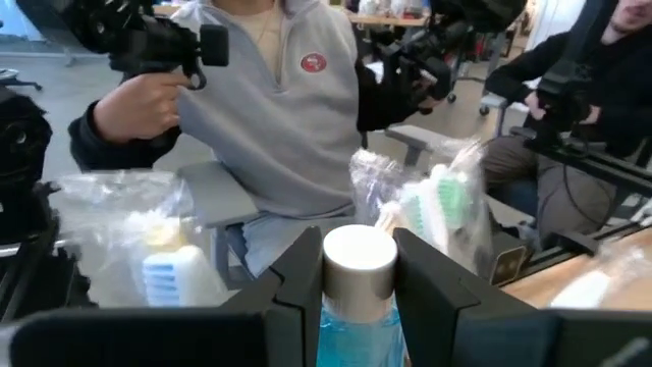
Could you check which is nearer to the camera, the surface at (294, 161) or the blue white-capped plastic bottle seen at (359, 274)? the blue white-capped plastic bottle seen at (359, 274)
Could you check which is nearer to the camera, the surface at (279, 66) or the surface at (627, 34)? the surface at (279, 66)
The surface at (576, 101) is how far from the camera? about 636 millimeters
How far back from the lens is the surface at (287, 233)? about 709 millimeters
